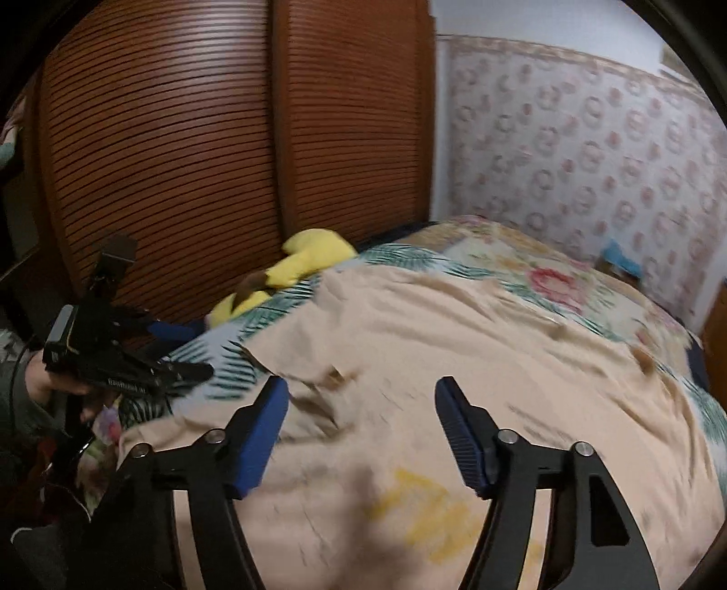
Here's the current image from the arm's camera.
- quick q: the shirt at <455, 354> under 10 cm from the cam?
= Nope
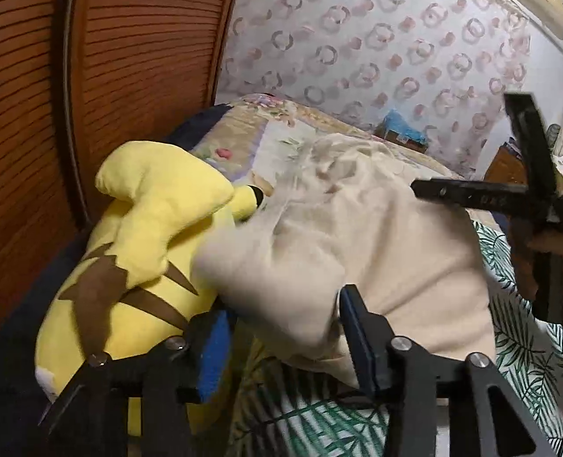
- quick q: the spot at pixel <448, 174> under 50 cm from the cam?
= Nope
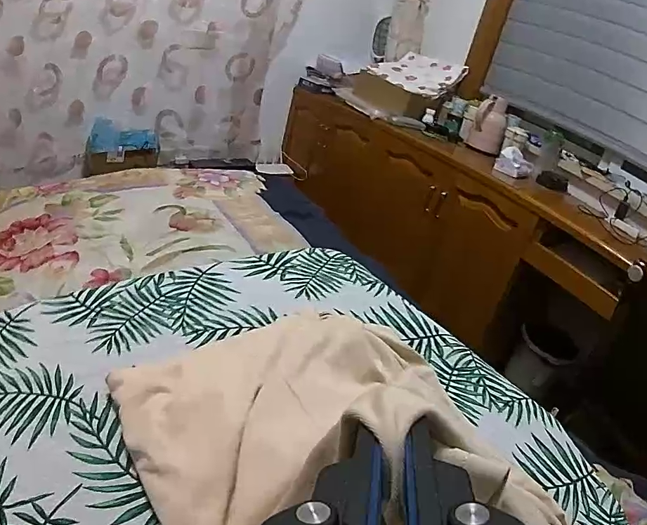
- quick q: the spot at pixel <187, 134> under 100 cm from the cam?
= Nope
